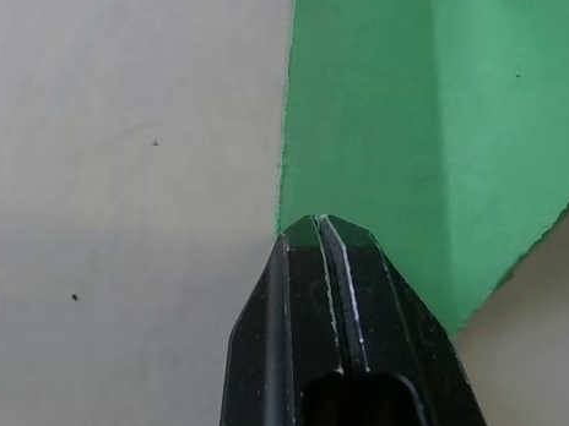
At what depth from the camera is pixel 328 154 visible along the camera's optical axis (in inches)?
4.31

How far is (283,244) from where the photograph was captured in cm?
8.1

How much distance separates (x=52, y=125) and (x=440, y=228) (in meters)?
0.093

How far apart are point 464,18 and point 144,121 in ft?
0.266

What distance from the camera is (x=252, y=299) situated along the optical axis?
72 millimetres

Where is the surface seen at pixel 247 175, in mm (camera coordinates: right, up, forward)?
(-8, 8, 109)

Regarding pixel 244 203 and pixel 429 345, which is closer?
pixel 429 345

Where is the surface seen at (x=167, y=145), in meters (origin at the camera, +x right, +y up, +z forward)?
(-0.027, 0.016, 0.112)

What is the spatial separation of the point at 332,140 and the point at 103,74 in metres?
0.060

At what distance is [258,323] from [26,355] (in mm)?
54

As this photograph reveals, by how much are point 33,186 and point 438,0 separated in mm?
108

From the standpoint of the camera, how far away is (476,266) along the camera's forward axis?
9.5 centimetres

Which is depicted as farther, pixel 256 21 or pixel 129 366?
pixel 256 21

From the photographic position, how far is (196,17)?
0.126 meters

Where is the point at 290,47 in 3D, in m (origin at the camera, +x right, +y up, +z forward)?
(0.001, 0.042, 0.122)

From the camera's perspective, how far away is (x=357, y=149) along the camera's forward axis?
11.0 cm

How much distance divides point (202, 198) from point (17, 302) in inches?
1.69

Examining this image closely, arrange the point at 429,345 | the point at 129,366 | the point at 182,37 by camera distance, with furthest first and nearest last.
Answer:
1. the point at 182,37
2. the point at 129,366
3. the point at 429,345

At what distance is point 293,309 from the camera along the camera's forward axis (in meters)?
0.066

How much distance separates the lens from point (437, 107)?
0.114 metres

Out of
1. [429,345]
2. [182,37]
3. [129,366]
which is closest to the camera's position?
[429,345]

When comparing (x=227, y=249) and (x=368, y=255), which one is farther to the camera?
(x=227, y=249)

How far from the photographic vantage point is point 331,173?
108 millimetres
